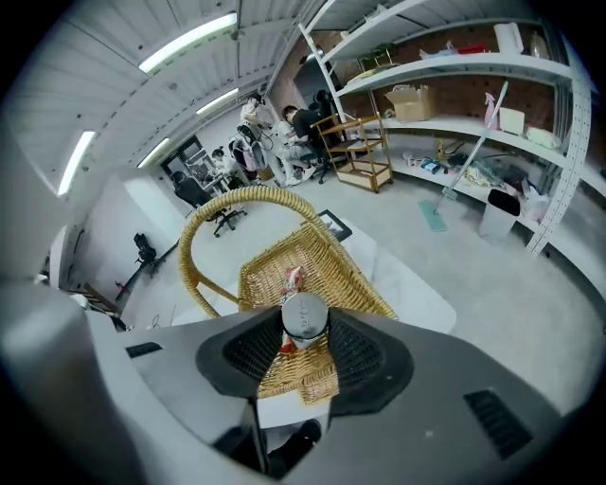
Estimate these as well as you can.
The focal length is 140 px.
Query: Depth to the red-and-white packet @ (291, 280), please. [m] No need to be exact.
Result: ~0.19 m
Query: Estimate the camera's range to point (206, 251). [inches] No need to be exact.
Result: ~79 in
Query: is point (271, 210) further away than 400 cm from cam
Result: nope
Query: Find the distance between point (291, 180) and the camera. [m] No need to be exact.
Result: ~2.25 m
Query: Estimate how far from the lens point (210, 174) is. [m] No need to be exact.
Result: ~2.23 m
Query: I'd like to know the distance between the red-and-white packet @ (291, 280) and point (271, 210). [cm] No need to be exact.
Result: ~192 cm
